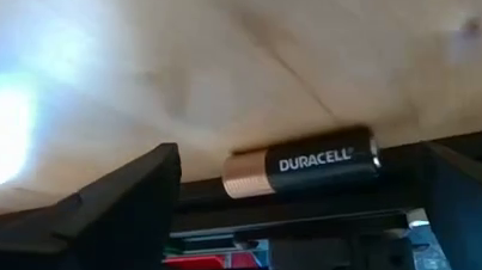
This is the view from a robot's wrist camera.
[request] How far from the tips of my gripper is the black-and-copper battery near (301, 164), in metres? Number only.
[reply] 0.01
